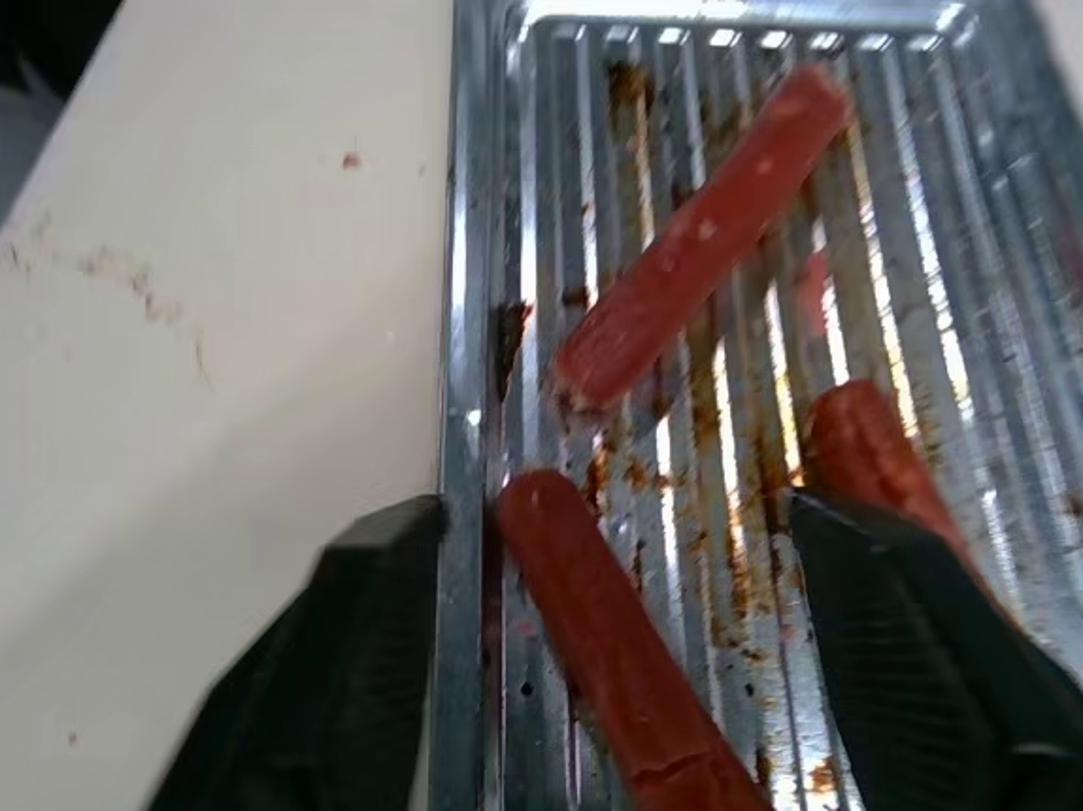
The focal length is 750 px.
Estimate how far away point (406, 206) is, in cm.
15.9
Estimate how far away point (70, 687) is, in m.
0.12
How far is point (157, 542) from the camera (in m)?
0.13
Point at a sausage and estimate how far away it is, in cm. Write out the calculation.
Location: (702, 810)
Opposite edges: (603, 735), (686, 682)
Span in pixels = √((686 - 603)² + (735 - 682)²) = 98 px
Physical span ≈ 1.5 cm
Distance = focal length × physical span / span in pixels = 750 × 1.5 / 98 = 11.5 cm
